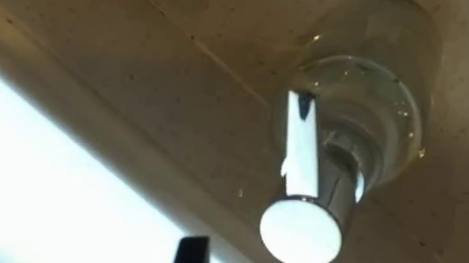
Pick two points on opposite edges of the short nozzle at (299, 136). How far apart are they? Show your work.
Physical size ≈ 3.3 cm
Endpoints: (299, 92), (299, 195)
Size in pixels = 195 - 92 = 103 px
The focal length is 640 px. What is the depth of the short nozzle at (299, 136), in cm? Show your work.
Depth = focal length × physical size / size in pixels = 640 × 3.3 / 103 = 20.5 cm
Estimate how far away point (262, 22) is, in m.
0.383
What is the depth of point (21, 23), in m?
0.309
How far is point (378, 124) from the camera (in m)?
0.250
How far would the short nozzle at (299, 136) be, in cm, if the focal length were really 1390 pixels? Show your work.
Depth = focal length × physical size / size in pixels = 1390 × 3.3 / 103 = 44.5 cm
